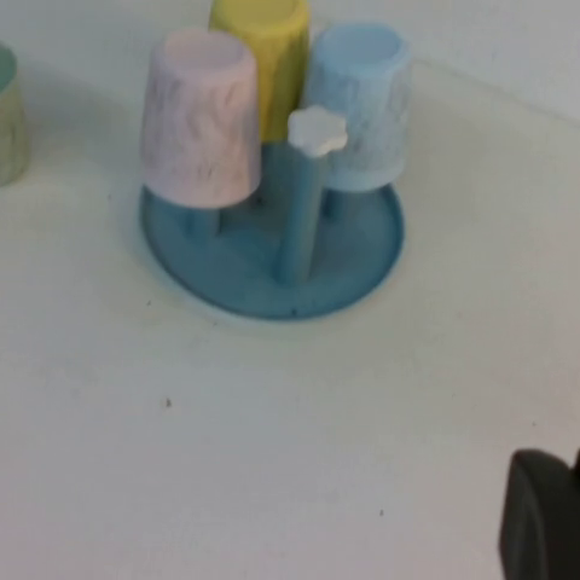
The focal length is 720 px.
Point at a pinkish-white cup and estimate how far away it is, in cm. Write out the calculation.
Location: (201, 154)
Endpoints: (201, 29), (201, 208)
Size in the image = 208 - 29 = 179 px
Actual size ≈ 10.0 cm
Depth = focal length · actual size / size in the image = 720 · 10.0 / 179 = 40.2 cm
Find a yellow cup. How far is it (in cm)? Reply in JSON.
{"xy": [273, 27], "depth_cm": 43.3}
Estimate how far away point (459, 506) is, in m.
0.419
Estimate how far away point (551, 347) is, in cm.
48.4
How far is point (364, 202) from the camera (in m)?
0.542
